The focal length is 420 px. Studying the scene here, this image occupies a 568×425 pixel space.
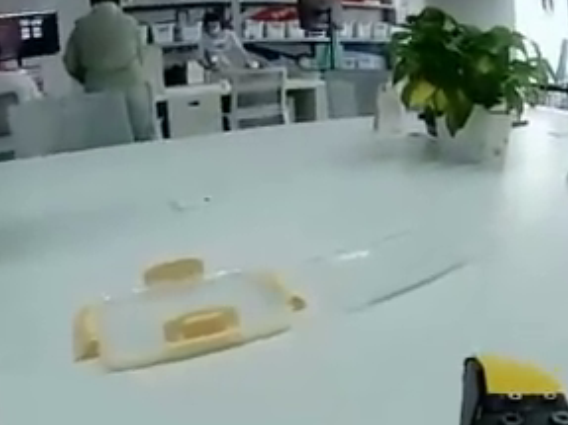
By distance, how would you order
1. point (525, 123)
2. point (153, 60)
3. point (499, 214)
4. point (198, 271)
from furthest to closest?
point (153, 60)
point (525, 123)
point (499, 214)
point (198, 271)

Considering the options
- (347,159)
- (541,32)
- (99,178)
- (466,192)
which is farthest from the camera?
(541,32)

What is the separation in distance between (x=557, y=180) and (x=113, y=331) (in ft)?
2.651

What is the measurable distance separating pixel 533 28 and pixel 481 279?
684.6 cm

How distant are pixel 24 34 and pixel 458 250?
140.25 inches

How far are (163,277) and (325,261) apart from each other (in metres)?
0.184

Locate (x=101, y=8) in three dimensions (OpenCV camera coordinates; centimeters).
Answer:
(-116.1, -130.7, 228.3)

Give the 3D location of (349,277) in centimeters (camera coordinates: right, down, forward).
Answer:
(7.0, 7.0, 44.2)

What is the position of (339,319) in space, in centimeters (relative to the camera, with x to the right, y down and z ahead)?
(5.2, 9.8, 37.3)

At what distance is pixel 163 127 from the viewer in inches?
125.28

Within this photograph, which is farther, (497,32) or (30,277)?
(497,32)

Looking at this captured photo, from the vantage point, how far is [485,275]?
42.2 cm

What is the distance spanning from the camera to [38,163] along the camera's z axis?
100.0 centimetres

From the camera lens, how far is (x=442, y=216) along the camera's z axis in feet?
1.924

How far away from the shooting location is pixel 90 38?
2300 millimetres

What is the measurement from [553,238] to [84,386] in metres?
0.568

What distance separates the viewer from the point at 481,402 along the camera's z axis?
87 mm

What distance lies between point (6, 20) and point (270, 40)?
4135mm

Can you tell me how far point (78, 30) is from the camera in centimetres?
230.5

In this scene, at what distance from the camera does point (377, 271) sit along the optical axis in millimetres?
452

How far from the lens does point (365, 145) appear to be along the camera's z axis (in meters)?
1.056

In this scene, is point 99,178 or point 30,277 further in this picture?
point 99,178
